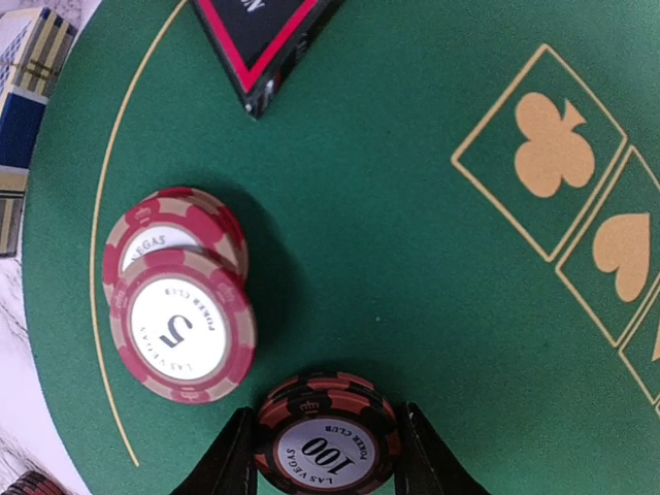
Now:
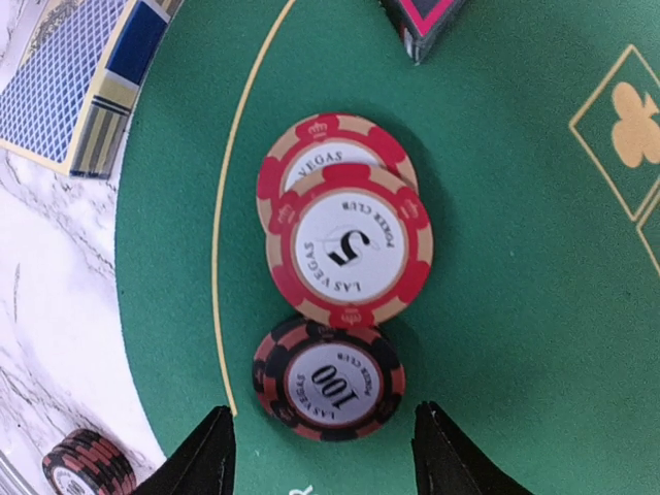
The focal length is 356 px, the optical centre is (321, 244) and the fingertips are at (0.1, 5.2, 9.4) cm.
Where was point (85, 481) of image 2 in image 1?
out of view
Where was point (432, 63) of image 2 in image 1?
[274, 114]
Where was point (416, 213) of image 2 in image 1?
[231, 297]
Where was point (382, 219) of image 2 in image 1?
[200, 303]
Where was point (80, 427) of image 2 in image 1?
[29, 469]
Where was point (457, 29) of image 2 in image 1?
[304, 66]
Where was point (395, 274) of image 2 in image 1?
[221, 357]
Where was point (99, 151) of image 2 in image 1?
[1, 234]
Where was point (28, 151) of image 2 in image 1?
out of view
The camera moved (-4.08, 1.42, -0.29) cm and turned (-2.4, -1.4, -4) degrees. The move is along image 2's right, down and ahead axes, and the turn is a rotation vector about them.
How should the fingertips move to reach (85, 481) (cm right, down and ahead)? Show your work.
Same point in image 1: out of view, so can't triangulate
Depth by eye ~ 9.8 cm
Right of the camera ~ -9.4 cm
Down from the camera ~ 9.4 cm
From the fingertips = (right, down, depth) - fingertips = (-9.4, 9.4, 9.8) - (0.1, 5.2, 9.4) = (-9.5, 4.2, 0.4) cm
Is that point where the fingertips would close? no
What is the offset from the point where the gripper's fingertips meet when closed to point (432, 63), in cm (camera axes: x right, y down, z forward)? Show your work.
Same point in image 1: (274, 114)
Lens distortion: too large to triangulate
Depth by eye ~ 9.3 cm
Right of the camera ~ 3.3 cm
Down from the camera ~ -5.4 cm
From the fingertips = (right, down, depth) - fingertips = (3.3, -5.4, 9.3) - (0.1, 5.2, 9.4) = (3.2, -10.6, -0.1) cm
Is that point where the fingertips would close? no
